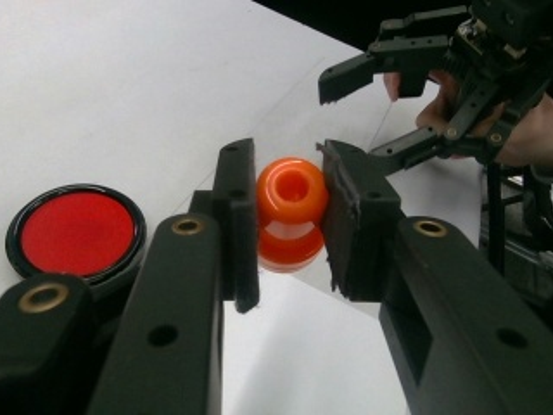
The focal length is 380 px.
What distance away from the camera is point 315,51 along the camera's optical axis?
1.428 ft

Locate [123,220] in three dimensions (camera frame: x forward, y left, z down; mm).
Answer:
(209, 87, 7)

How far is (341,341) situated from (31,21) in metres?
0.370

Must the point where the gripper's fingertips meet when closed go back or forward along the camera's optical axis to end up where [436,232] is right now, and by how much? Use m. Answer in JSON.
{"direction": "back", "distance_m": 0.029}

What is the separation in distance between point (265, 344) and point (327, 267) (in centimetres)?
6.8

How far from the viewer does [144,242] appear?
206 mm

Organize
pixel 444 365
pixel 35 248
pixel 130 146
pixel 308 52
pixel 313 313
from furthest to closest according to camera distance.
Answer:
pixel 308 52 > pixel 130 146 > pixel 313 313 > pixel 35 248 > pixel 444 365

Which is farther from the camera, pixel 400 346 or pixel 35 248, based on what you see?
pixel 35 248

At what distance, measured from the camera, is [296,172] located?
0.345ft

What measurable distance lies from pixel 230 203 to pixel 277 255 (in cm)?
3.3

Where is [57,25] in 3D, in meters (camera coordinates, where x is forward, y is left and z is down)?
(0.334, 0.200, -0.167)

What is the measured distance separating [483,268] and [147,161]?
0.234 meters

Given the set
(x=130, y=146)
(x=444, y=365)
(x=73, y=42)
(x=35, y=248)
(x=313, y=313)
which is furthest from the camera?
(x=73, y=42)

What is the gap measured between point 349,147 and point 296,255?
3.4 centimetres

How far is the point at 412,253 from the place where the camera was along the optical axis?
7.1cm

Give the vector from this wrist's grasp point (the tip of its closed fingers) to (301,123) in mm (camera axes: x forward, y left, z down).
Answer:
(228, -21, -70)

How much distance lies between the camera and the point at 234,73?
0.361 m

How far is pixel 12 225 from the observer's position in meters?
0.188

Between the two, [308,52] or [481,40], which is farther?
[308,52]

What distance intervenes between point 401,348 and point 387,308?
10mm

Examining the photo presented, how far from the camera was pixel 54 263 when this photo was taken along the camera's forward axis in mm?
183

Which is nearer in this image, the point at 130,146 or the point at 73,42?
the point at 130,146

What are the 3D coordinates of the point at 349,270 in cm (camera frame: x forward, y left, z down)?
(8.8, -1.7, 1.5)

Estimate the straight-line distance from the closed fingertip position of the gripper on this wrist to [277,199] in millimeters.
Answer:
6

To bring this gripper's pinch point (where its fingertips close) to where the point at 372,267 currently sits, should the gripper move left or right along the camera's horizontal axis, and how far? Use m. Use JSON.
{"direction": "right", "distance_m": 0.021}

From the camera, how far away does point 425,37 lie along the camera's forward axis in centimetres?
25.4

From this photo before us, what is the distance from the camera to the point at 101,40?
13.22 inches
